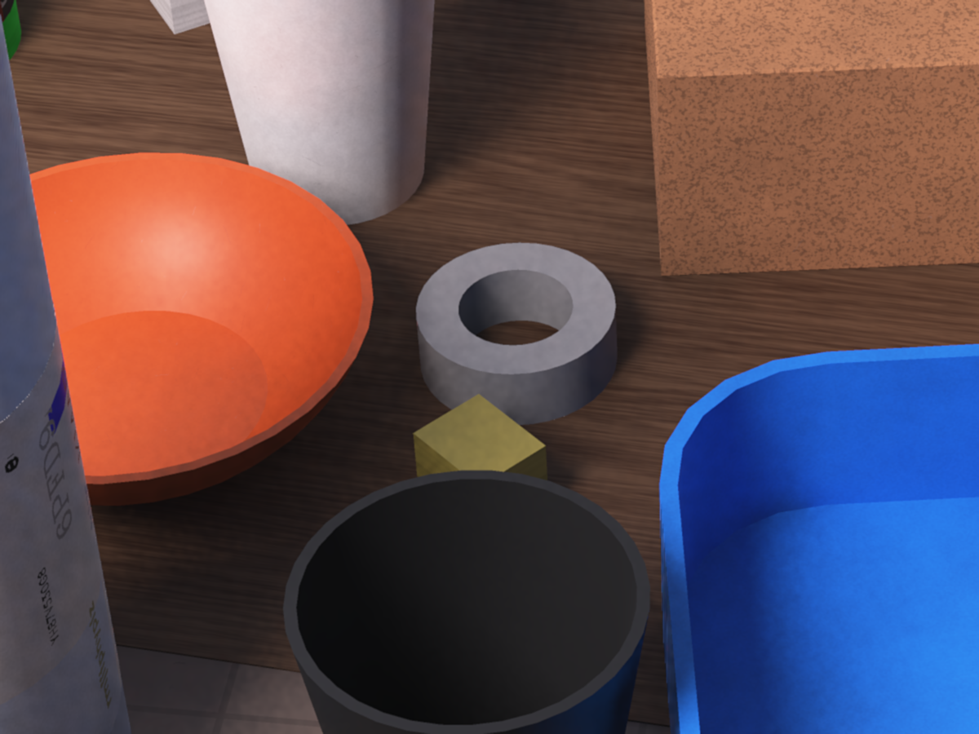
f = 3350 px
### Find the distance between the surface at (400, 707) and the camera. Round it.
82 centimeters

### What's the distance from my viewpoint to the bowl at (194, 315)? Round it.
96 centimeters

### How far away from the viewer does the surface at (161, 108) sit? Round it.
104 centimeters

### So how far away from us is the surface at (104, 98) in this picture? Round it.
104 centimeters

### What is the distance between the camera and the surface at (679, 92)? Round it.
92 centimeters

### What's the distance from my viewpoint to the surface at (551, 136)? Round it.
102 centimeters

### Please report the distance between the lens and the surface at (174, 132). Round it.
103 centimeters

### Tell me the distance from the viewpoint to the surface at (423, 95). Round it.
98 centimeters

